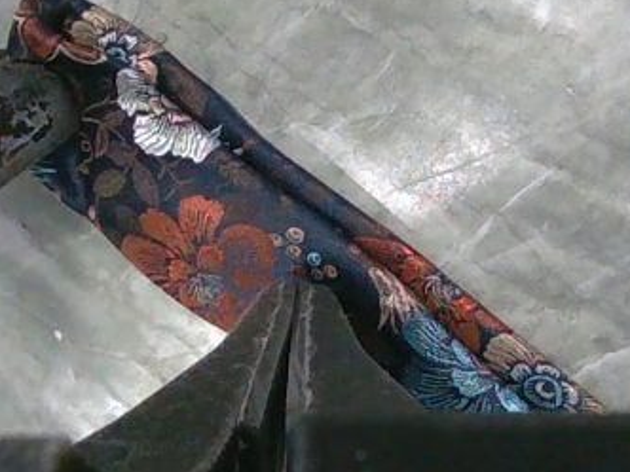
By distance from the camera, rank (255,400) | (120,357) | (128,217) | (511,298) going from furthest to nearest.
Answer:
1. (120,357)
2. (128,217)
3. (511,298)
4. (255,400)

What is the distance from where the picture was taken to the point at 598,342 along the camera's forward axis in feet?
0.440

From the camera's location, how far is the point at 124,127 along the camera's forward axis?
0.161 metres

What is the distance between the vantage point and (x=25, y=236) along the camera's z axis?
0.633 ft

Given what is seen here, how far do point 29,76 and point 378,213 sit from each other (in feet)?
0.229

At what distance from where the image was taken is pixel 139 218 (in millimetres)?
166

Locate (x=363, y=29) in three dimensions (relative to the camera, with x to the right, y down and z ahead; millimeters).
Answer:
(8, -35, 140)

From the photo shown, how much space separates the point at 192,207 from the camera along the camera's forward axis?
0.159 m

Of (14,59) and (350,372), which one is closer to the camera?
(350,372)

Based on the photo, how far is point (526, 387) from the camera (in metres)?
0.139

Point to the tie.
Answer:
(177, 201)

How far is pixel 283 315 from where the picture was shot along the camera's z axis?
12.3 centimetres

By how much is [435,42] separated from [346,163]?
27 millimetres

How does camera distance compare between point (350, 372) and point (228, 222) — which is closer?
point (350, 372)

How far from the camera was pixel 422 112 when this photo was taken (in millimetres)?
138

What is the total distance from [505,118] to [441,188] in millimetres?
17

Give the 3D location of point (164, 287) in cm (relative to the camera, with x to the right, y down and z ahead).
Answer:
(-3.0, 1.0, 16.8)

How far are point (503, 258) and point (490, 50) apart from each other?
35mm
